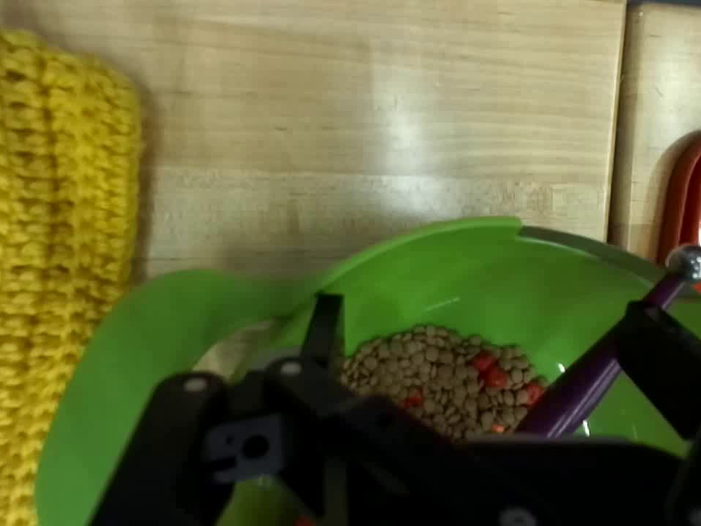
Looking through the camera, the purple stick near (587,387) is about 6.1 inches away.
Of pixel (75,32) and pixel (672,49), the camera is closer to pixel (75,32).
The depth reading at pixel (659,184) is 9.5 inches.
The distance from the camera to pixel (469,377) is 8.4 inches.
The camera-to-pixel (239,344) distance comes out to 8.2 inches.
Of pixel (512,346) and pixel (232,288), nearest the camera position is pixel (232,288).
